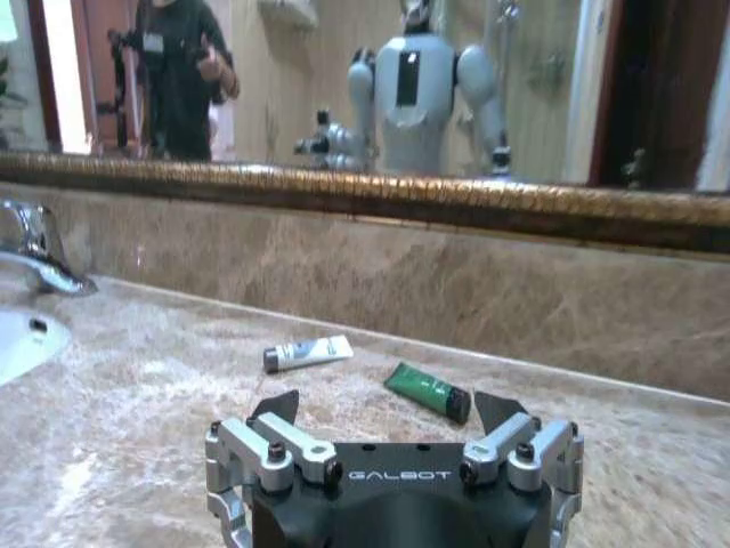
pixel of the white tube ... x=306, y=353
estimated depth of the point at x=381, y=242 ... 50.8 cm
